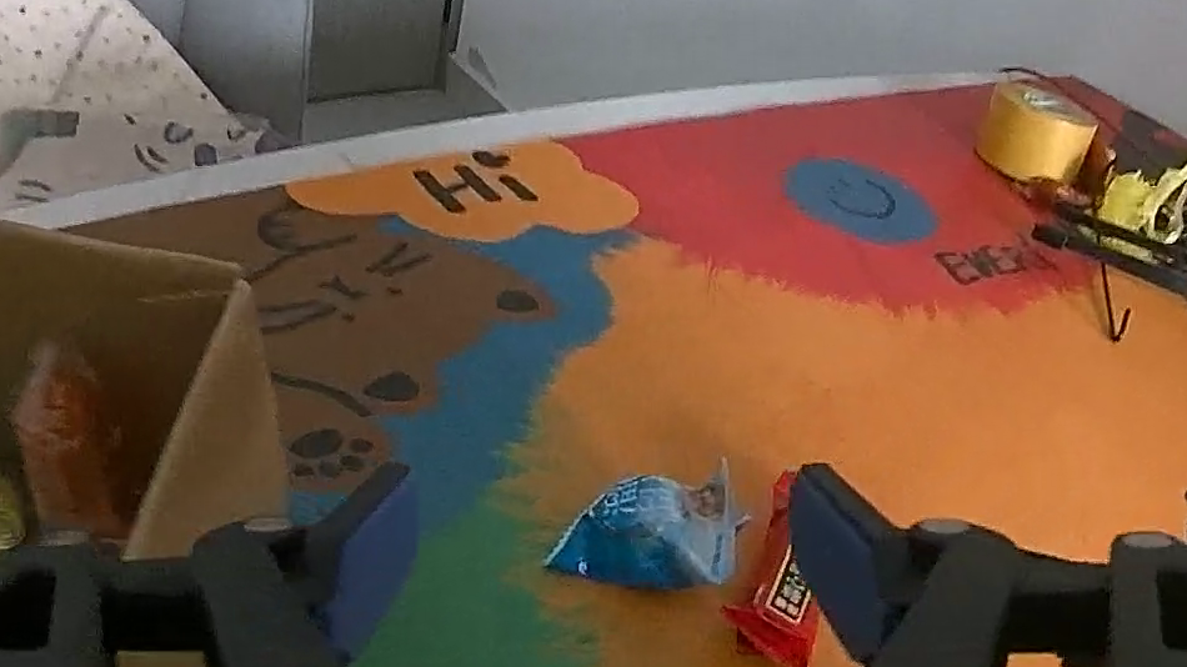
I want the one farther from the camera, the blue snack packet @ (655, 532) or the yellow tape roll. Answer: The yellow tape roll.
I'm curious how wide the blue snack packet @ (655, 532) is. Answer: roughly 0.034 m
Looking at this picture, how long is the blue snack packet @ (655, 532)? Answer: close to 0.060 m
